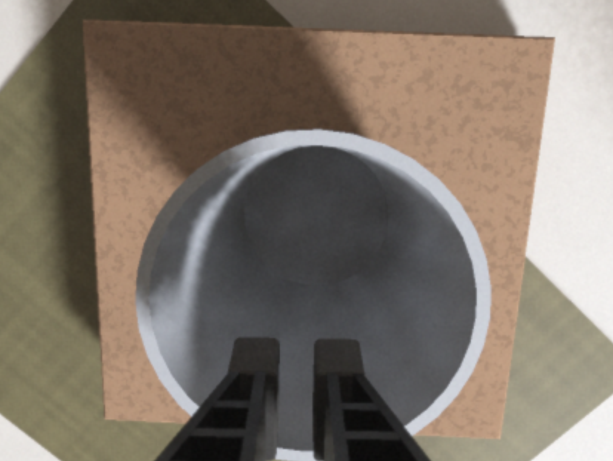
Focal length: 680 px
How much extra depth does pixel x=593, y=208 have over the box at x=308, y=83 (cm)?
Approximately 4.7 cm
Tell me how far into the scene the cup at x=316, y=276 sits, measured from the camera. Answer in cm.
Approximately 23.1 cm
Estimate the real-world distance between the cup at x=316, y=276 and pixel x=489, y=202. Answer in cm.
Approximately 6.3 cm
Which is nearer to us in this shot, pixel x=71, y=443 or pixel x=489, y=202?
Pixel x=489, y=202
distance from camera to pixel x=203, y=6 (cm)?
Approximately 24.9 cm
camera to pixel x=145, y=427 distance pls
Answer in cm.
Approximately 29.5 cm
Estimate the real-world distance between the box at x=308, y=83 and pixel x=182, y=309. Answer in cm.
Approximately 9.0 cm
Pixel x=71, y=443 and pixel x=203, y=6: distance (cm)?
Approximately 19.5 cm
